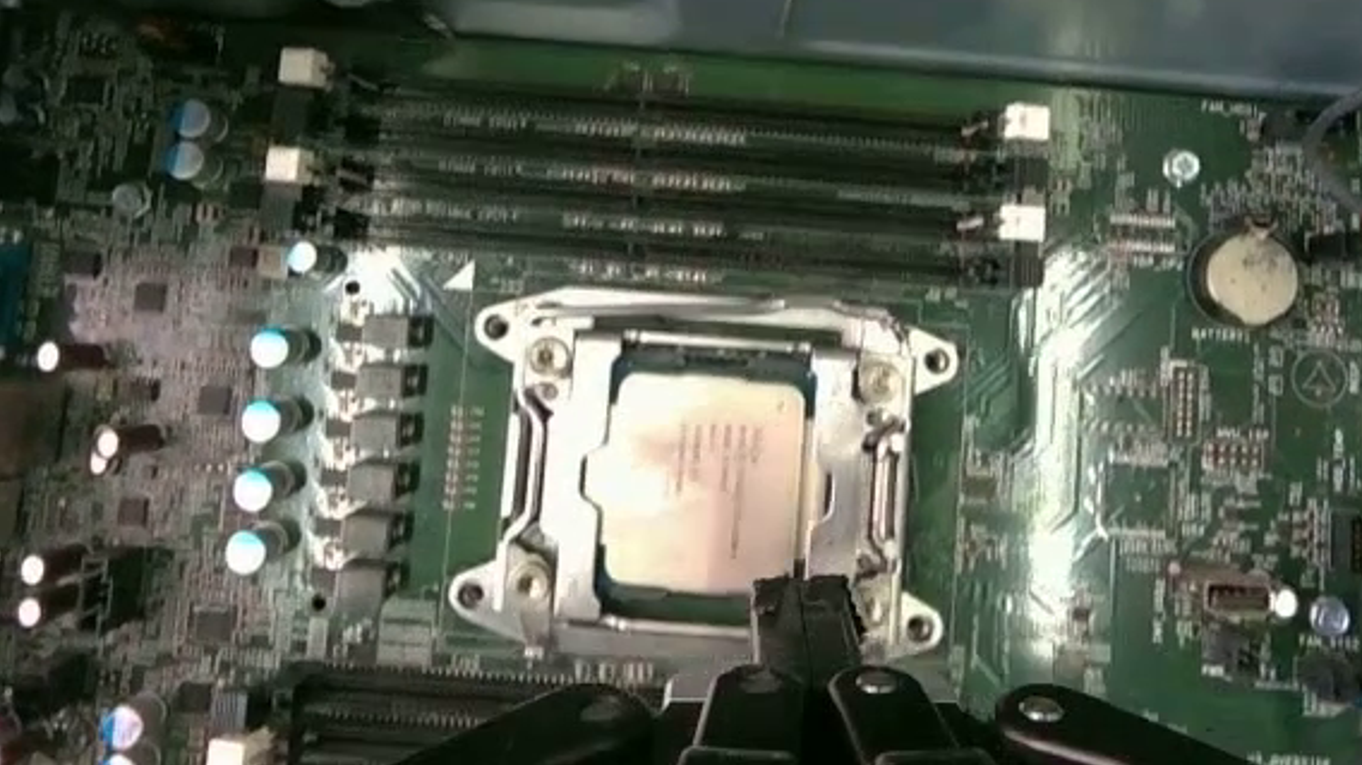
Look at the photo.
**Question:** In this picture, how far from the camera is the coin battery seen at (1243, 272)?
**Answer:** 20.2 centimetres

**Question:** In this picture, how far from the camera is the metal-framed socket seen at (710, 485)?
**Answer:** 19.3 centimetres

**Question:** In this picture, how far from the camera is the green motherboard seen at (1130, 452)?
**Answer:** 20.4 centimetres

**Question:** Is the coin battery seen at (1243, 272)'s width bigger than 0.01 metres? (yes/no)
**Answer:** Yes

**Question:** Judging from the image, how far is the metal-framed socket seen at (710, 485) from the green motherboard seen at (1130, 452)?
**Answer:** 9.1 centimetres

